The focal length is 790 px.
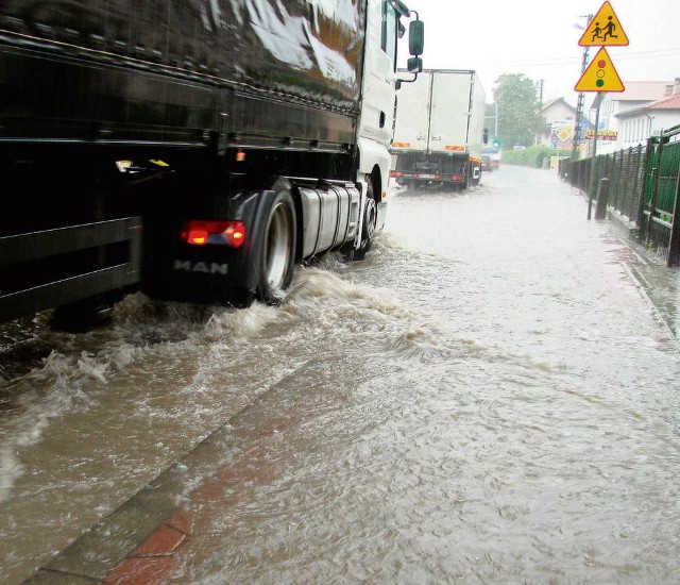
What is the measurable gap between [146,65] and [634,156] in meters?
12.8

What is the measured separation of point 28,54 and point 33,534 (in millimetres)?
1886

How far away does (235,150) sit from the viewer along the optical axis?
221 inches

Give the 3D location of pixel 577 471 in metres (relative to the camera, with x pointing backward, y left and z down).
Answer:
(-3.54, -1.07, 0.81)

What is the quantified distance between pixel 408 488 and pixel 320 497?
0.38m

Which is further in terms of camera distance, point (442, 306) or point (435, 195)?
point (435, 195)

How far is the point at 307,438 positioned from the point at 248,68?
2.90 meters

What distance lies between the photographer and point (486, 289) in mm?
8062

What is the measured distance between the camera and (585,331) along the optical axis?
634 centimetres

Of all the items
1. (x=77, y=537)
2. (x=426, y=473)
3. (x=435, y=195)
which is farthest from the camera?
(x=435, y=195)

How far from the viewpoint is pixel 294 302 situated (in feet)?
21.7

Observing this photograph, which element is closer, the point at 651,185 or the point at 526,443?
the point at 526,443

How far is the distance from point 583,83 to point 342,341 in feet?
38.2

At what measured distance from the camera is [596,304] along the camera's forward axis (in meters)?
7.48

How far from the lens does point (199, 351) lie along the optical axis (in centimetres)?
527

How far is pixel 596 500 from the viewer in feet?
10.7

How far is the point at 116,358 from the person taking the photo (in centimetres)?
495

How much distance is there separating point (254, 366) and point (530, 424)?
71.1 inches

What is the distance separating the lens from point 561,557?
2.78 metres

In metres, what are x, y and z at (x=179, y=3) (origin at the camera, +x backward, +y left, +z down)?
(-4.46, 0.91, -1.64)

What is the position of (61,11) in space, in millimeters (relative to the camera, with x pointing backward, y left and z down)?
(-3400, 1207, -1216)

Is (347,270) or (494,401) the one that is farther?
(347,270)

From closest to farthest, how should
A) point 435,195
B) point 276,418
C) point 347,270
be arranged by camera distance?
point 276,418 < point 347,270 < point 435,195
